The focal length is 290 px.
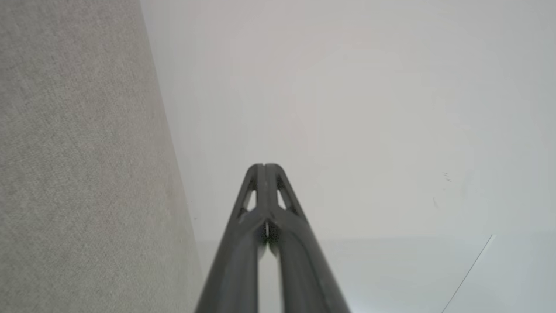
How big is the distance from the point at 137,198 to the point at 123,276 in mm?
67

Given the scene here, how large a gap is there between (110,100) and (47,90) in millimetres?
60

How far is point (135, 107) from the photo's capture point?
263 mm

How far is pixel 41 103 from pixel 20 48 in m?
0.033

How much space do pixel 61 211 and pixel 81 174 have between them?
0.028 metres

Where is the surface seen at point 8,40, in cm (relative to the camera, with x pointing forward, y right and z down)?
(13.9, -14.6, -6.2)

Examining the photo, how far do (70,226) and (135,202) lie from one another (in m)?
0.076

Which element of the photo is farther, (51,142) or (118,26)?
(118,26)

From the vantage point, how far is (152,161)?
0.977 ft

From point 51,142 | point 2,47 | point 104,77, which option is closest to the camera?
point 2,47

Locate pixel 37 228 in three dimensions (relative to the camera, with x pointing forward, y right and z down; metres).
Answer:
(0.167, -0.143, 0.043)

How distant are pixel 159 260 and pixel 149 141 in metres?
0.133

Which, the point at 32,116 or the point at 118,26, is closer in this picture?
the point at 32,116

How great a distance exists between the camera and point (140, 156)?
10.79 inches

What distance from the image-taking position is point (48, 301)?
17.7cm

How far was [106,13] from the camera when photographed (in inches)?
8.65

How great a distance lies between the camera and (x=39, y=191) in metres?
0.167

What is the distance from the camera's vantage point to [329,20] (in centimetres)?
45.8

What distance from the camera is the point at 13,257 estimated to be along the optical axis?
15.3 cm

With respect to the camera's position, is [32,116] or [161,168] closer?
[32,116]

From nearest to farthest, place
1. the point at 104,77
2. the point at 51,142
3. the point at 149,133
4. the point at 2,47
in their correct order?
the point at 2,47, the point at 51,142, the point at 104,77, the point at 149,133

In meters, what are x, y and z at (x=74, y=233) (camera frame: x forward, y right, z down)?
(0.195, -0.140, 0.053)

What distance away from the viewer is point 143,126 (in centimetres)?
27.8
